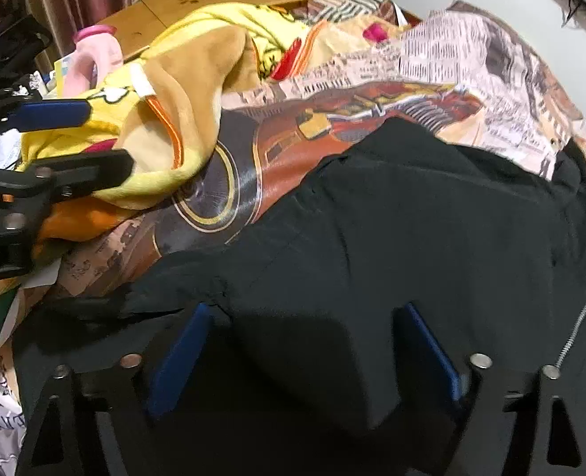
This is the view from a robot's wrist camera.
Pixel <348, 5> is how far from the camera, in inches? approximately 23.8 in
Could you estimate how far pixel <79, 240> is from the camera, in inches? approximately 6.8 in
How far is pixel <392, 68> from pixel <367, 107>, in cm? approximately 11.6 cm
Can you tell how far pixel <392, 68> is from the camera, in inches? approximately 12.3 in
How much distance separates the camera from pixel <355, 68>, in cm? approximately 30.2 cm
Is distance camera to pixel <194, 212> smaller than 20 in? yes
